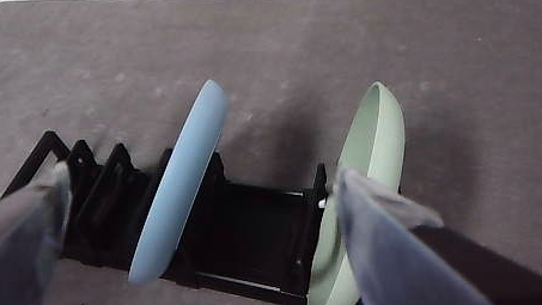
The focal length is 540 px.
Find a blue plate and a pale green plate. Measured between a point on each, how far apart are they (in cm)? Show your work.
Blue plate: pixel (177, 181), depth ≈ 41.2 cm
Pale green plate: pixel (388, 142), depth ≈ 36.9 cm
Gap across the image ≈ 15.0 cm
Depth gap = 41.2 − 36.9 = 4.3 cm
Total distance = √(gap across the image² + depth gap²) = √(15.0² + 4.3²) = 15.6 cm
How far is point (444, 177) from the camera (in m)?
0.538
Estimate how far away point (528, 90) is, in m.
0.583
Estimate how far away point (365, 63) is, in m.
0.682
